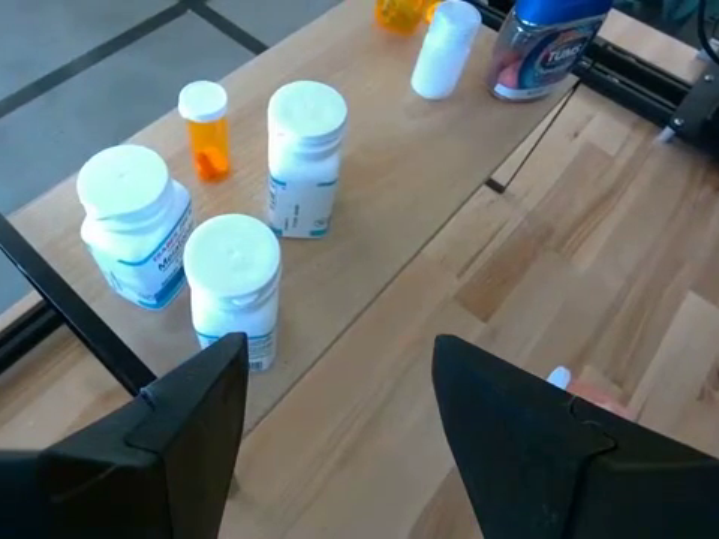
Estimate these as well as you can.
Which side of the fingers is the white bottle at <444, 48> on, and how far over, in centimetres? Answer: right: 8.3 cm
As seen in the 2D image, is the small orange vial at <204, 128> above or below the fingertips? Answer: above
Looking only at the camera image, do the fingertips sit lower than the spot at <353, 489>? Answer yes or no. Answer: no
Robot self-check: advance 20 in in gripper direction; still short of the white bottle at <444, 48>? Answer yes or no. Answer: no
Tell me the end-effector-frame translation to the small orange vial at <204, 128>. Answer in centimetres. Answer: left: 6.9 cm, up: 3.9 cm, forward: 19.1 cm
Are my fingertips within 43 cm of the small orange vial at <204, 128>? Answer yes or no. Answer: yes
